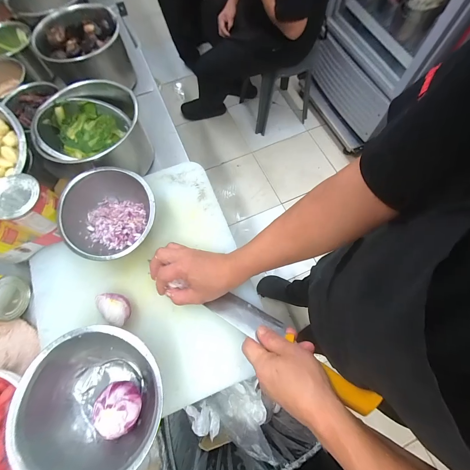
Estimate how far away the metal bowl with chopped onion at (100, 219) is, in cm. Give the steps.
Opposite edges: (57, 214), (155, 214)
Real size ≈ 16.1 cm
Size in the image = 155 - 57 = 98 px
Focal length ≈ 240 px
Depth = focal length · real size / size in the image = 240 · 16.1 / 98 = 39.4 cm
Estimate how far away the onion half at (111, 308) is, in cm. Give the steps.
Opposite edges: (97, 308), (131, 308)
Real size ≈ 5.2 cm
Size in the image = 131 - 97 = 34 px
Depth = focal length · real size / size in the image = 240 · 5.2 / 34 = 36.7 cm
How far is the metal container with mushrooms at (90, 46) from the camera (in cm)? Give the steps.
Opposite edges: (31, 46), (125, 46)
Real size ≈ 20.5 cm
Size in the image = 125 - 31 = 94 px
Depth = focal length · real size / size in the image = 240 · 20.5 / 94 = 52.3 cm
